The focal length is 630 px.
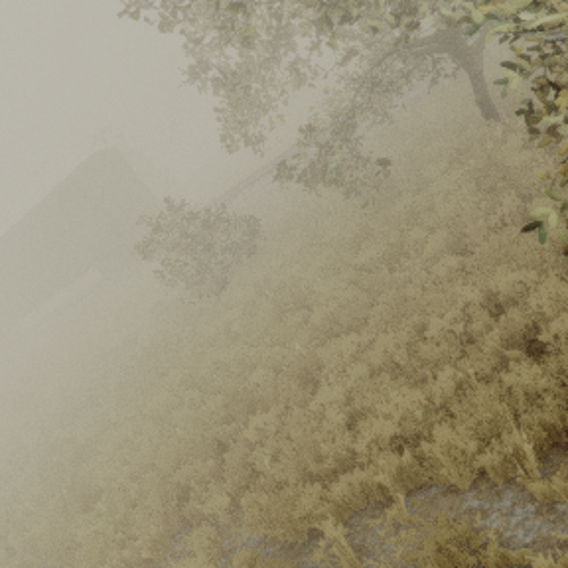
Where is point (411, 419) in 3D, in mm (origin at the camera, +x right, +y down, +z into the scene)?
(1376, 1489, 6711)

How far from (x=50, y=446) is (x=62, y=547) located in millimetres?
5587

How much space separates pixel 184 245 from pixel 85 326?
41.0 feet

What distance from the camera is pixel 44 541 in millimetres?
9663

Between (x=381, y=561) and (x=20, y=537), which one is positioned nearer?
(x=381, y=561)

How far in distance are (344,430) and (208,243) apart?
9474 mm

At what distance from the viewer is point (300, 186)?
73.6 feet

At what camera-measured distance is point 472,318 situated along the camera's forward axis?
25.9 feet

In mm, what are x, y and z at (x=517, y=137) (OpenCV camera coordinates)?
(4001, -2432, 11327)

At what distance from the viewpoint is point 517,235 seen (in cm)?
922

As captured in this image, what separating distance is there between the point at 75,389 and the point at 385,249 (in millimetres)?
9793

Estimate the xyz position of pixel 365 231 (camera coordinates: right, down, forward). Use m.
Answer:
(1.65, -0.97, 13.07)

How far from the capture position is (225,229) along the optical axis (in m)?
17.3

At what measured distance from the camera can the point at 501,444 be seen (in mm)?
5779

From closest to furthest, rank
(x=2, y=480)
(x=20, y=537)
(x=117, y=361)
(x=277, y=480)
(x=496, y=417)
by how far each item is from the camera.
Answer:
(x=496, y=417) < (x=277, y=480) < (x=20, y=537) < (x=2, y=480) < (x=117, y=361)

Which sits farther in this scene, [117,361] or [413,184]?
[117,361]

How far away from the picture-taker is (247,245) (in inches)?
702

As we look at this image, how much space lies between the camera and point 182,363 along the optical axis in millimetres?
14214

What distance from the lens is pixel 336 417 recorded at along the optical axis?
763cm

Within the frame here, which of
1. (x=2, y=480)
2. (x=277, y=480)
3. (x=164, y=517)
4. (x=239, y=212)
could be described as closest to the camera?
(x=277, y=480)

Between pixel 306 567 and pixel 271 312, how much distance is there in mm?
6670

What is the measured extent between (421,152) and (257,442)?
8480 millimetres
